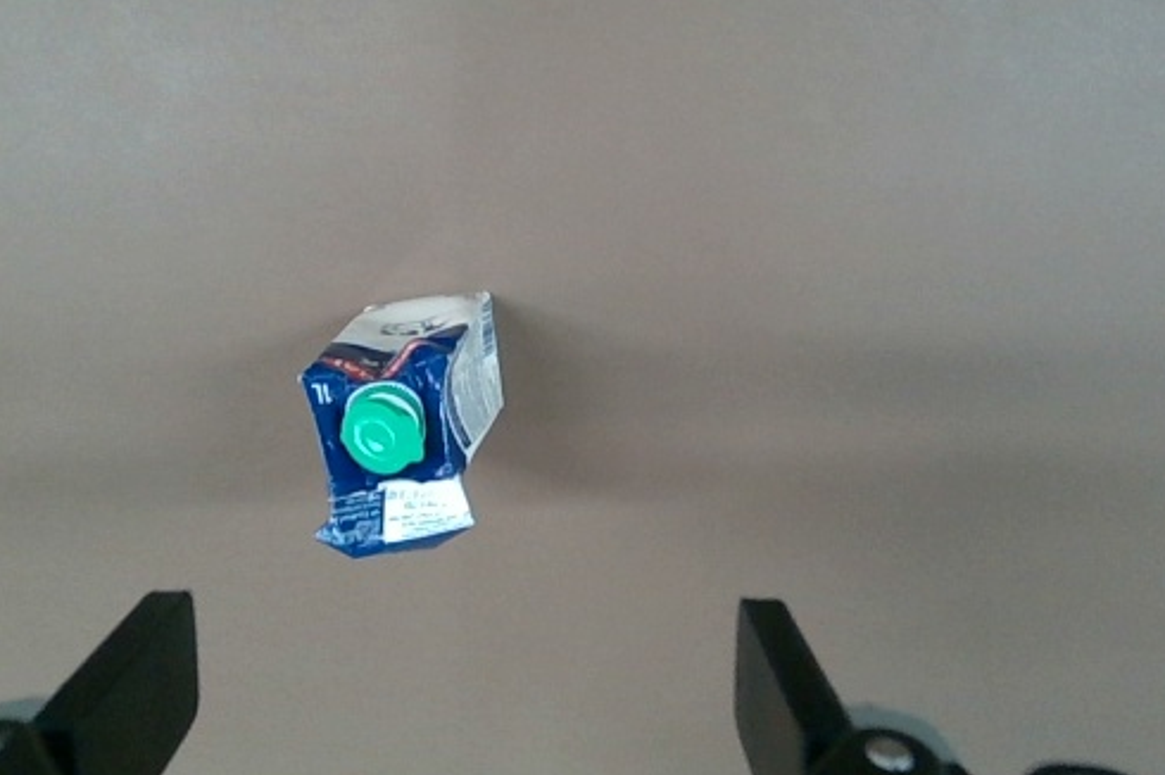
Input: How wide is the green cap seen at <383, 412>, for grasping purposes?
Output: 3.3 centimeters
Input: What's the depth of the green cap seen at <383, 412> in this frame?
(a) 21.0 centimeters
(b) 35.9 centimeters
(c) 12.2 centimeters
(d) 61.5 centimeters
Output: (b) 35.9 centimeters
